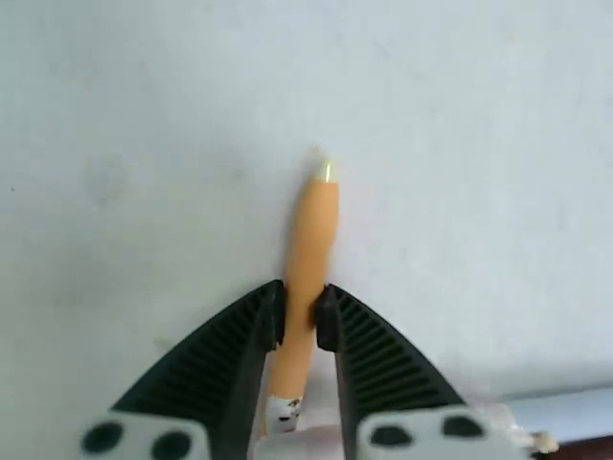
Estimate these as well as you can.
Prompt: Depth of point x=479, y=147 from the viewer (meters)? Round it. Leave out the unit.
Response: 0.12

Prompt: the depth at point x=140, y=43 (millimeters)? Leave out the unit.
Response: 116

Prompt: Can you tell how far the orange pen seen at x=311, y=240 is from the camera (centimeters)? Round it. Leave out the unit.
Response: 12

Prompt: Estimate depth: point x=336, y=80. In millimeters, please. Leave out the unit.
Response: 117

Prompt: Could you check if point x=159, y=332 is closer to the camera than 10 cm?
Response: Nope

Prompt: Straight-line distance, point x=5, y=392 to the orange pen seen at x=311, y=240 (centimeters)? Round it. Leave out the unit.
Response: 12

